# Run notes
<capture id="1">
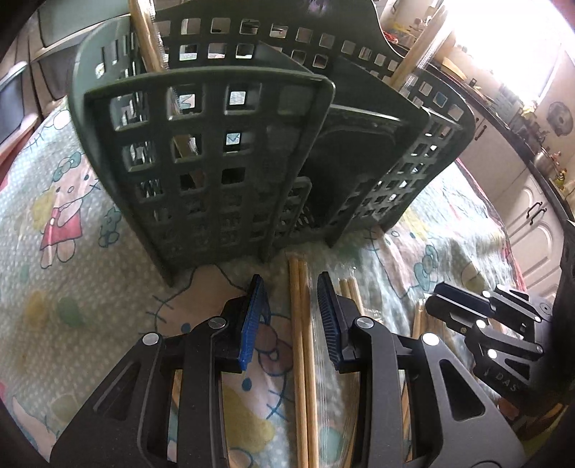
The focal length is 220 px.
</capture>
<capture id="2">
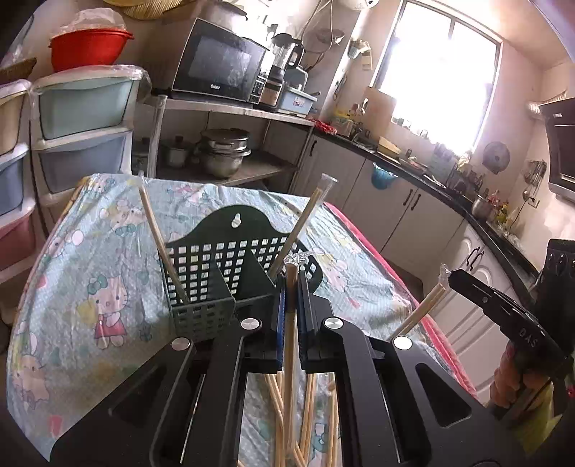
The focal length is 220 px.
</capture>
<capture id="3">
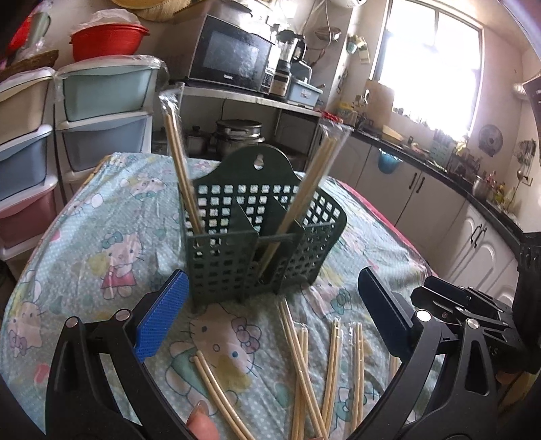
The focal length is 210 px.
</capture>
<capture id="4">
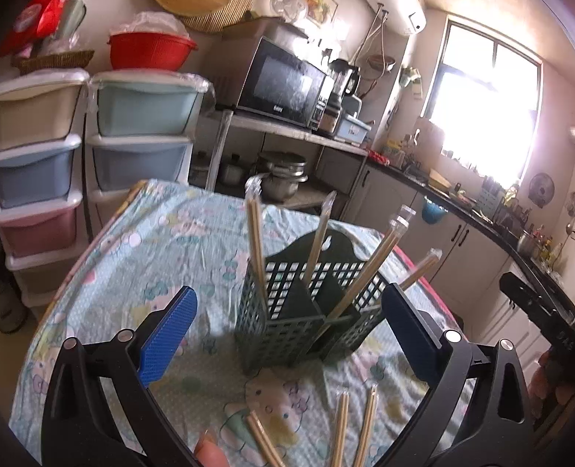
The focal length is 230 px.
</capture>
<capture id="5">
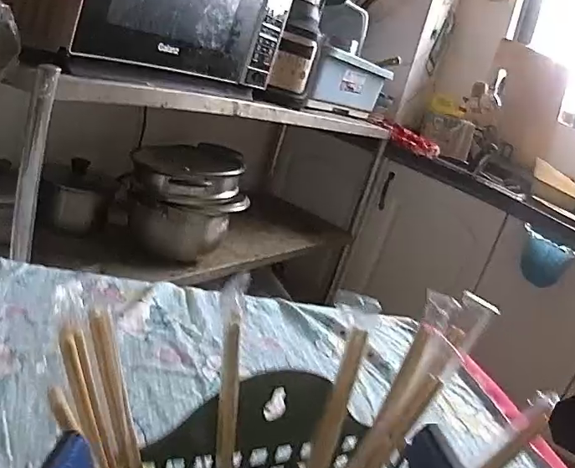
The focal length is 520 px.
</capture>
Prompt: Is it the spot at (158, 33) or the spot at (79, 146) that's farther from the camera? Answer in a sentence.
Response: Between the spot at (158, 33) and the spot at (79, 146), the more distant from the lens is the spot at (79, 146).

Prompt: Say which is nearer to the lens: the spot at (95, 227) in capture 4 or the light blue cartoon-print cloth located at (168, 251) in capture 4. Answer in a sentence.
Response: Between the spot at (95, 227) in capture 4 and the light blue cartoon-print cloth located at (168, 251) in capture 4, the one closer to the camera is the light blue cartoon-print cloth located at (168, 251) in capture 4.

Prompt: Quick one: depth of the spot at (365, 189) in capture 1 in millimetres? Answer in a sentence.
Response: Looking through the camera, the spot at (365, 189) in capture 1 is about 108 mm away.

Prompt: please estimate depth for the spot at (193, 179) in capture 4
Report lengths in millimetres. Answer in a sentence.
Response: Looking through the camera, the spot at (193, 179) in capture 4 is about 902 mm away.

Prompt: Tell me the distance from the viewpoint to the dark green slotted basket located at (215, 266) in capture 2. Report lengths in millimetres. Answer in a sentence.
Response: The scene depth at the dark green slotted basket located at (215, 266) in capture 2 is 232 mm.

